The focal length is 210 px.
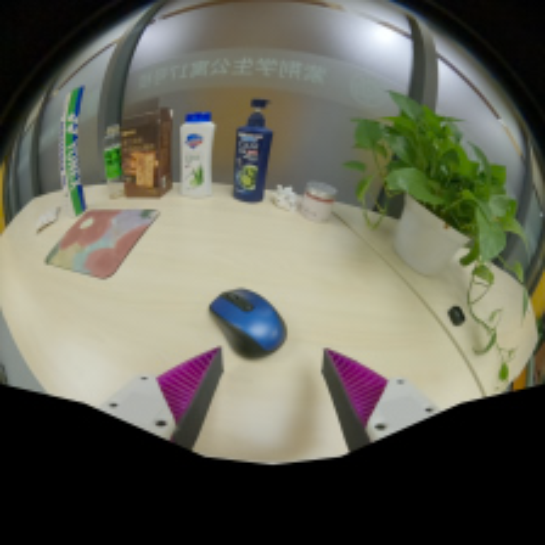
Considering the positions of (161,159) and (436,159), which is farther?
(161,159)

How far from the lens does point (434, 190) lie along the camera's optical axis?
0.777ft

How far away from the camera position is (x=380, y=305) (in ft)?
0.963

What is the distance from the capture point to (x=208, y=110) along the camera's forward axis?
463mm

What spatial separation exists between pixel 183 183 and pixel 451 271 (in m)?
0.716

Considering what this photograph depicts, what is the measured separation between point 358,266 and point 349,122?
1.417 ft

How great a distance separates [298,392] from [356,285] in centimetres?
19.4

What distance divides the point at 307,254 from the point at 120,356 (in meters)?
0.316

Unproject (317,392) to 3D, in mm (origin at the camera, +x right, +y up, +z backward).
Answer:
(46, -124, -189)

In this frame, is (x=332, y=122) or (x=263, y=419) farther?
(x=332, y=122)

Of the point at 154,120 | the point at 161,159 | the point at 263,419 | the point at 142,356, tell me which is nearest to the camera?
the point at 263,419

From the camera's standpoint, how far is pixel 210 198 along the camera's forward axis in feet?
1.526

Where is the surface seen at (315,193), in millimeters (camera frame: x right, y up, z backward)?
(86, 159, -408)

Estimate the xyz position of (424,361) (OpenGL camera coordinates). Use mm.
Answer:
(215, -127, -223)

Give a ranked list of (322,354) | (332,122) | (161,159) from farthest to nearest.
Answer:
1. (332,122)
2. (161,159)
3. (322,354)

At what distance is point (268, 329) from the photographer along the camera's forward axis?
0.664 ft

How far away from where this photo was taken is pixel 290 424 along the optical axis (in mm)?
161

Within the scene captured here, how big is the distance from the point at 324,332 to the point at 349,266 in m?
0.148

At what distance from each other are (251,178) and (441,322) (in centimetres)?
47.5

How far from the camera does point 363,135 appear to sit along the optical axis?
1.064ft

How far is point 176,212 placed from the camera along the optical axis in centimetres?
40.1

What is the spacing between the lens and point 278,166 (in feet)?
1.910

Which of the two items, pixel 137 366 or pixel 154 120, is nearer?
pixel 137 366
